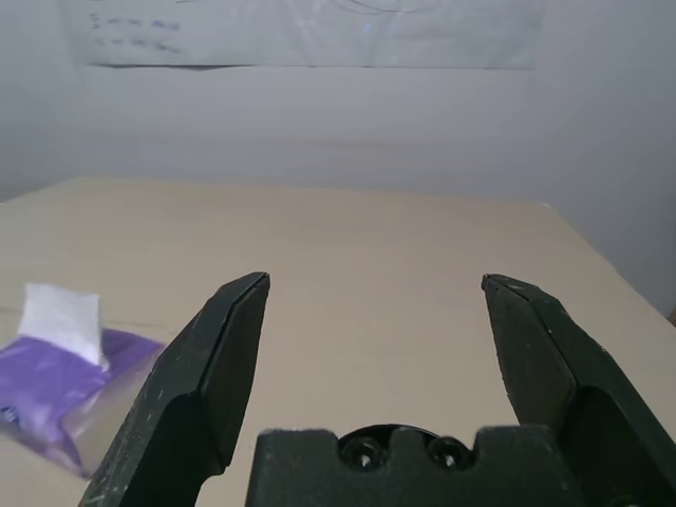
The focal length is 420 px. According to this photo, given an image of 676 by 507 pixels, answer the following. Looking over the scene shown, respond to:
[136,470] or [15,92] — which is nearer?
[136,470]

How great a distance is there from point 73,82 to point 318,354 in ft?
4.911

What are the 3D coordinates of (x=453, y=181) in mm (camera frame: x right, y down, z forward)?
(393, -233, 1373)

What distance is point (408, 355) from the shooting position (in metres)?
0.459

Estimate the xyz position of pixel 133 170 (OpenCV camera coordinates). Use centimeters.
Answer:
(-73.6, -29.7, 151.4)

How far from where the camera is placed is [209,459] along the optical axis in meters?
0.083

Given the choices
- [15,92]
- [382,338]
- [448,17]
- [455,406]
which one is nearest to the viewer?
[455,406]

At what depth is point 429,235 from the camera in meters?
0.799

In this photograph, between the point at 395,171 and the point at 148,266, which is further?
the point at 395,171

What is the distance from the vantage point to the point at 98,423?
0.307m

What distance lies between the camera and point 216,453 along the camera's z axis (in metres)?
0.083

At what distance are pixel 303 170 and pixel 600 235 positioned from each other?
1026mm

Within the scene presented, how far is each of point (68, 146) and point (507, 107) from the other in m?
1.538

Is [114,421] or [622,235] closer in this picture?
[114,421]

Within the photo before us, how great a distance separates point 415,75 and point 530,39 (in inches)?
13.27

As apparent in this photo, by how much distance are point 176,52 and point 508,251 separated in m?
1.204

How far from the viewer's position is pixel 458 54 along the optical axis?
4.041ft

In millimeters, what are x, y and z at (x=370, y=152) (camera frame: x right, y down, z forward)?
(118, -326, 1368)

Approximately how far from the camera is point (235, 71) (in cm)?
133.0

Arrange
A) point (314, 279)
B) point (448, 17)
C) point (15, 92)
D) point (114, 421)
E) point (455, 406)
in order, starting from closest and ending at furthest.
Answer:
point (114, 421), point (455, 406), point (314, 279), point (448, 17), point (15, 92)

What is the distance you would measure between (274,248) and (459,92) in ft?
2.884

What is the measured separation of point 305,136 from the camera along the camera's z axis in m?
1.375

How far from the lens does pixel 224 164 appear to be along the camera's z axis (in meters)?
1.450
